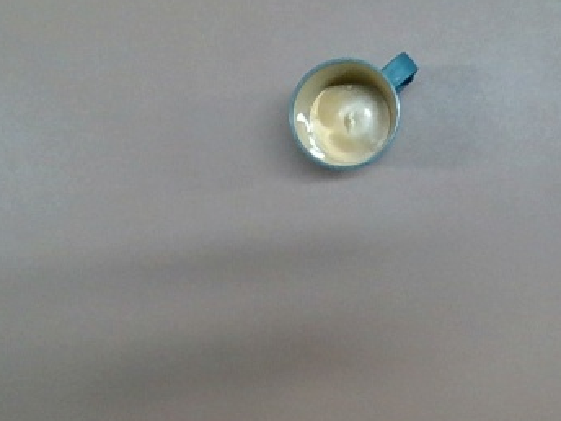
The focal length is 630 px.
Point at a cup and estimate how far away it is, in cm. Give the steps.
Position in the image: (344, 118)
Edge pixels: (350, 59), (360, 165)
Span in pixels = sqrt((360 - 350)^2 + (165 - 59)^2) = 106 px
True span: about 9.4 cm
Distance from the camera = focal length * true span / span in pixels = 630 * 9.4 / 106 = 55.9 cm
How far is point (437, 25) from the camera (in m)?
0.55
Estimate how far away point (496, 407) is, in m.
0.60
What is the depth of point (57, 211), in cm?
58.8
